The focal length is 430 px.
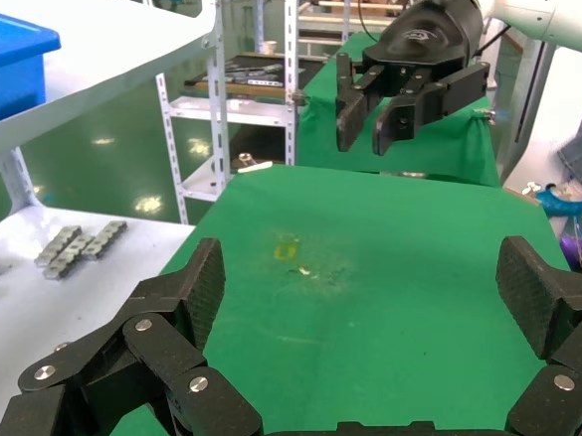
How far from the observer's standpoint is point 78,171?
260.5 cm

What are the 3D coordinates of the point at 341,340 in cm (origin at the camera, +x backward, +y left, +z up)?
(-52.0, -6.2, -14.8)

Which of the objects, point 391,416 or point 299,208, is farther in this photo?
point 299,208

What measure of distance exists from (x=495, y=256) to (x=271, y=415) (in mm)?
428

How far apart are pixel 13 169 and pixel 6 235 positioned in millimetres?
145

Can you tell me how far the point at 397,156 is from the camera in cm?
141.1

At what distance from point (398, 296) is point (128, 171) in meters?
2.328

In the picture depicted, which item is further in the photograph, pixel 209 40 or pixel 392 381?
pixel 209 40

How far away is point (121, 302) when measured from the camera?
0.750m

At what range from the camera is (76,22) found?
2.142 ft

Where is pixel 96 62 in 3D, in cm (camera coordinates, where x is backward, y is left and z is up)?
(-51.8, 22.2, 18.0)

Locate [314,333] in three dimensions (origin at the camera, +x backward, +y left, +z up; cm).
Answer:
(-53.0, -3.0, -14.2)

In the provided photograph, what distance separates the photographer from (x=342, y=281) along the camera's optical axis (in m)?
0.610

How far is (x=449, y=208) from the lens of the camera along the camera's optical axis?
2.561ft

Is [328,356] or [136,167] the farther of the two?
[136,167]

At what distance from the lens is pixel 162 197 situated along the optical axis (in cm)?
237.1

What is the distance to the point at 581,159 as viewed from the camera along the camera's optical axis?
1.720m

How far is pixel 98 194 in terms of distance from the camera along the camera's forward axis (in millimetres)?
2397

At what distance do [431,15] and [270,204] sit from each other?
1.564 ft

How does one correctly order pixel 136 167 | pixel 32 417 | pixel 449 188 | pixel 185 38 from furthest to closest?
pixel 136 167 → pixel 449 188 → pixel 185 38 → pixel 32 417

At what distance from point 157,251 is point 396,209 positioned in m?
0.467

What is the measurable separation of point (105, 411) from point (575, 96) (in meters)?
2.065

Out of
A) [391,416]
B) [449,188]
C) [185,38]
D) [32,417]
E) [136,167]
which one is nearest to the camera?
[32,417]
